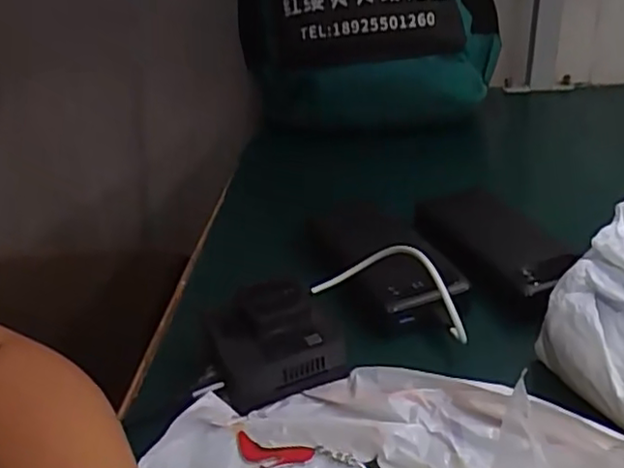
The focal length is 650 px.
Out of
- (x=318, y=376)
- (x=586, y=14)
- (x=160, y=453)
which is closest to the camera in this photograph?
(x=160, y=453)

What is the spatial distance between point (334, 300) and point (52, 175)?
815mm

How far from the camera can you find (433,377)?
0.384m

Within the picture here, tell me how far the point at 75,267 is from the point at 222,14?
0.412 meters

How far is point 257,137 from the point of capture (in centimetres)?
87.4

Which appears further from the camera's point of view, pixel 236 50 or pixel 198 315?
pixel 236 50

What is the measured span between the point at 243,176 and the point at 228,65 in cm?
15.7

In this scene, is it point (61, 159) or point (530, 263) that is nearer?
point (530, 263)

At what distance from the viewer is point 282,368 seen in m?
0.387

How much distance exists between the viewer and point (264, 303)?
0.407 meters

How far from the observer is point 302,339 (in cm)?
40.0

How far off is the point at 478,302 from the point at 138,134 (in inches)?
29.63

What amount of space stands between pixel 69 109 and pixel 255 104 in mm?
381

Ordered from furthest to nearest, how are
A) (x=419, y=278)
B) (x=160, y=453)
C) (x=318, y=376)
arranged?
(x=419, y=278) → (x=318, y=376) → (x=160, y=453)

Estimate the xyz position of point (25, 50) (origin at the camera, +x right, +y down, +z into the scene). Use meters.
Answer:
(-0.446, -0.286, 1.011)

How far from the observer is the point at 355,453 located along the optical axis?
35.6 cm

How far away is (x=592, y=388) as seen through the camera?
0.358 meters

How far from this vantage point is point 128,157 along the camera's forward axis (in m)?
1.080

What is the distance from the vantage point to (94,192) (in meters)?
1.112

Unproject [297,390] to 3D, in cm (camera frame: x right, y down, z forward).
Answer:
(-0.9, 9.6, 40.0)

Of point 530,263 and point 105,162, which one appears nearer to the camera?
point 530,263

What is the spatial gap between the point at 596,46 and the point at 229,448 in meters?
0.780

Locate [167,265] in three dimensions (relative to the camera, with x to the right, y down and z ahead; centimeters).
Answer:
(-19.3, 4.2, 86.9)
